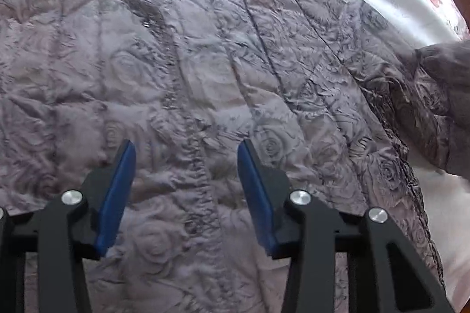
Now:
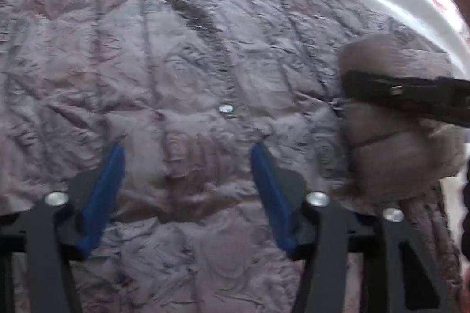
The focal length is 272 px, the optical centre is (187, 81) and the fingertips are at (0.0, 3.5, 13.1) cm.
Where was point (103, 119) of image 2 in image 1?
[53, 110]
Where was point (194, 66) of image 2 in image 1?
[141, 61]
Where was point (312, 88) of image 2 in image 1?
[263, 80]
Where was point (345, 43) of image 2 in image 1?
[308, 34]
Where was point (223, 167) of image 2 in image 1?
[158, 155]
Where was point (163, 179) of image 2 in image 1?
[99, 164]
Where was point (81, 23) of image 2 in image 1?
[44, 25]
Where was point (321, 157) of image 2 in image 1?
[266, 149]
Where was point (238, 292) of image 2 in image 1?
[164, 278]
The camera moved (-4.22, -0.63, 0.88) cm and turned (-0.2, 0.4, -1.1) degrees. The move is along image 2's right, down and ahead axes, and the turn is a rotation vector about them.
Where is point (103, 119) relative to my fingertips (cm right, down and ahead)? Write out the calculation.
Same point in image 1: (53, 110)
Lens distortion: too large to triangulate
Depth by eye ≈ 16.3 cm
Right of the camera ≈ -5.2 cm
Down from the camera ≈ 2.4 cm
From the fingertips = (right, down, depth) - fingertips = (-5.2, 2.4, 16.3) - (0.0, 3.5, 13.1) = (-5.2, -1.1, 3.2) cm
Between the fingers? no
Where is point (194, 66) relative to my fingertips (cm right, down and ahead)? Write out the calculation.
Same point in image 1: (141, 61)
Lens distortion: small
Without the rotation = (141, 61) rotated by (0.2, -0.4, 1.1) degrees = (139, 59)
Shift in x = 139 - 194 = -55 px
Pixels from centre = 139 - 187 = -48 px
Depth = (focal length · move right - pixels from centre · move ahead) / shift = (272 · (-4.22) - (-48) · 0.88) / (-55) = (-1147.84 - (-42.24)) / (-55) = -1105.6 / (-55) = 20.1 cm
Right of the camera = (x - centre x) · depth / focal length = (194 - 187) · 20.1 / 272 = 0.5 cm
Down from the camera = (y - centre y) · depth / focal length = (66 - 81) · 20.1 / 272 = -1.1 cm
From the fingertips = (right, down, depth) - fingertips = (0.5, -1.1, 20.1) - (0.0, 3.5, 13.1) = (0.5, -4.6, 7.0) cm
Between the fingers? no
